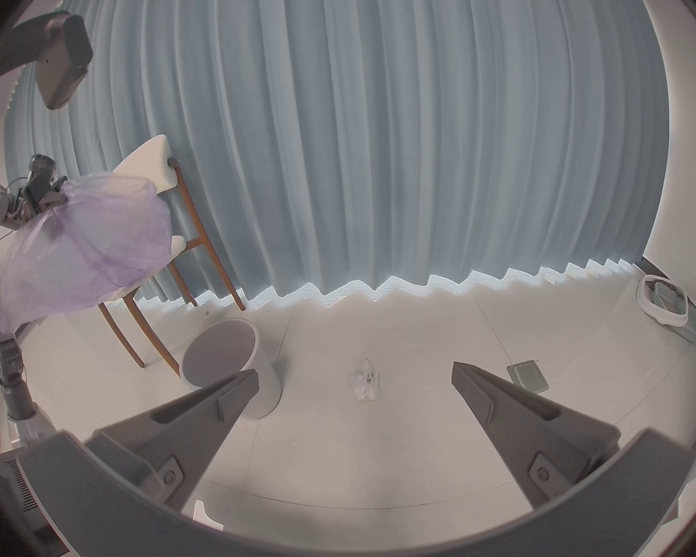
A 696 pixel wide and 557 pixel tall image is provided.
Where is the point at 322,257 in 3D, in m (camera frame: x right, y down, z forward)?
(-0.104, -0.084, 0.846)

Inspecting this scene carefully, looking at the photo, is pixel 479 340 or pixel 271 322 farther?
pixel 271 322

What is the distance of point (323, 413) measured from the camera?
0.55 m

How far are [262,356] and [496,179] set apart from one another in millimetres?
964

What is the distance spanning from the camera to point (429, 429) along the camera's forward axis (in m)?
0.47

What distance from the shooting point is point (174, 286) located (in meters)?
0.96

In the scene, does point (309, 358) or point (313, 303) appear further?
point (313, 303)

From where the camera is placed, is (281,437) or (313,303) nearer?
(281,437)

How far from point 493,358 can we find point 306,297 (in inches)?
32.16

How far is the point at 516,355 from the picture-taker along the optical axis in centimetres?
57.5

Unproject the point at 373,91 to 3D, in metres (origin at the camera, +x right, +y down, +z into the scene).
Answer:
(0.074, -0.584, 0.516)

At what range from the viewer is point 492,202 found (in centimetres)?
68.8

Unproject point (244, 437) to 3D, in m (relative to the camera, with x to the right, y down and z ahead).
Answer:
(-0.301, 0.461, 0.492)

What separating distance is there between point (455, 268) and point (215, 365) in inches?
38.75

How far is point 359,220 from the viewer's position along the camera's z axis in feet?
2.57

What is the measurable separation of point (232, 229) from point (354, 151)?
0.57 meters

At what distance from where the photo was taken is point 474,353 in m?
0.63

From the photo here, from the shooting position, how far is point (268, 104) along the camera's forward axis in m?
0.55

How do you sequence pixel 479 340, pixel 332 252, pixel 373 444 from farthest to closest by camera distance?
pixel 332 252, pixel 479 340, pixel 373 444

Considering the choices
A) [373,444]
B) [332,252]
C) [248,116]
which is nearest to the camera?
[373,444]

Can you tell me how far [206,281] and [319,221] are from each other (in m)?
0.71

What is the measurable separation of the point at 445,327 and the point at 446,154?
2.044 ft

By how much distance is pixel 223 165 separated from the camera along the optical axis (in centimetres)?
66.6
